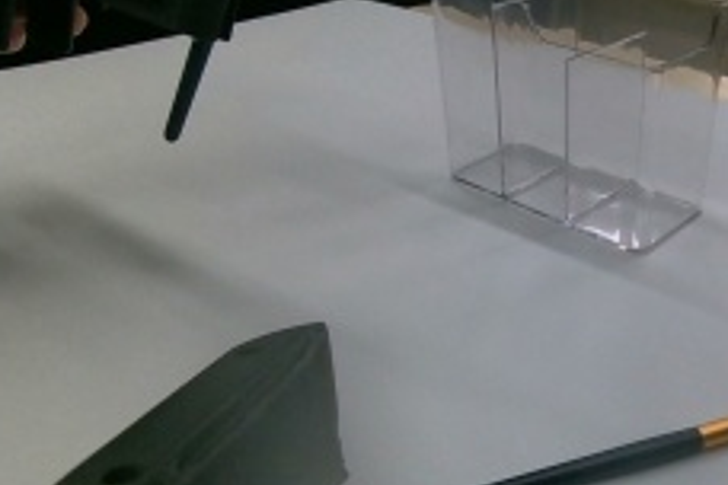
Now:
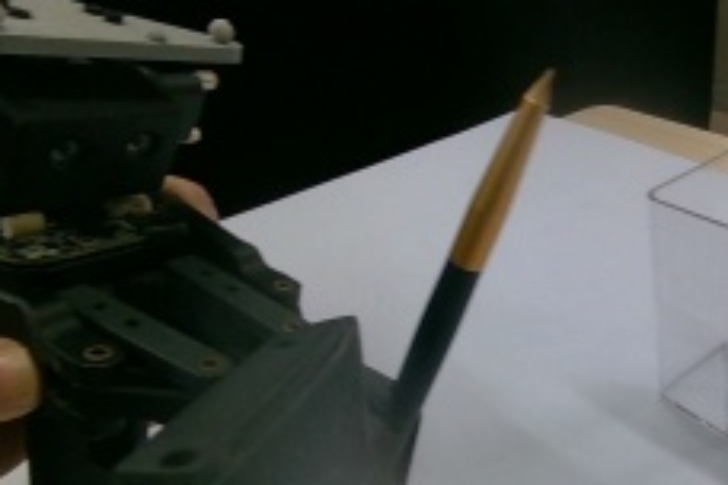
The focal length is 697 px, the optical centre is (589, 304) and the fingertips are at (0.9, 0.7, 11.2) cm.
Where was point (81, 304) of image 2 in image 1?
out of view
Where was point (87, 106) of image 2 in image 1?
out of view
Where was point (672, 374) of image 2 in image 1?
[461, 165]
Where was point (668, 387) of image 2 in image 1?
[458, 172]
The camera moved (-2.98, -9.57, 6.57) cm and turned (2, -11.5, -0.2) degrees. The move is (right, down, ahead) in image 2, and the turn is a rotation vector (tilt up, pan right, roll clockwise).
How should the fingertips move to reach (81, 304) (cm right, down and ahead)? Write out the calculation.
In image 1: out of view, so can't triangulate
Depth ≈ 15.7 cm
Right of the camera ≈ -11.6 cm
Down from the camera ≈ 0.0 cm
Offset = (right, down, depth) − fingertips = (-11.6, 0.0, 15.7) − (0.9, 0.7, 11.2) = (-12.5, -0.7, 4.5) cm
Between the fingers? no
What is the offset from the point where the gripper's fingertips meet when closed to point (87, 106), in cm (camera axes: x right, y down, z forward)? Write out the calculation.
In image 1: out of view, so can't triangulate
Depth ≈ 16.4 cm
Right of the camera = (x − centre x) × depth / focal length = (87 − 589) × 16.4 / 697 = -11.8 cm
Down from the camera = (y − centre y) × depth / focal length = (106 − 304) × 16.4 / 697 = -4.7 cm
Offset = (right, down, depth) − fingertips = (-11.8, -4.7, 16.4) − (0.9, 0.7, 11.2) = (-12.7, -5.4, 5.2) cm
Between the fingers? no
